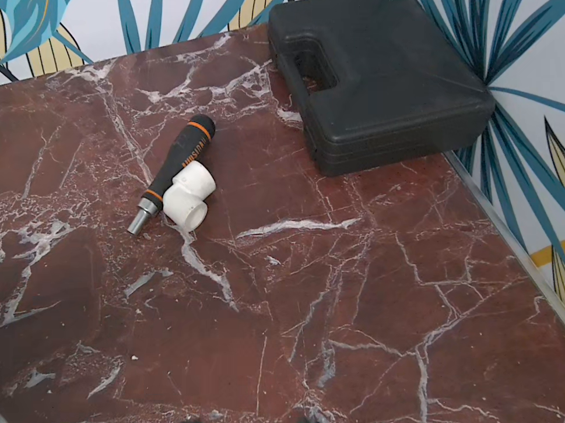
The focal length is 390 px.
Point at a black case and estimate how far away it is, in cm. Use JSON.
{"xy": [393, 103], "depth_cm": 40.6}
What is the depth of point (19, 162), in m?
0.478
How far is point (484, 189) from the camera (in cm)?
47.9
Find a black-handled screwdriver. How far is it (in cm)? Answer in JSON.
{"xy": [195, 135], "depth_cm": 44.2}
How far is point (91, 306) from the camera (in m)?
0.380
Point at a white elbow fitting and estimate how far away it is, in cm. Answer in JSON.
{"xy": [183, 208], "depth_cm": 39.6}
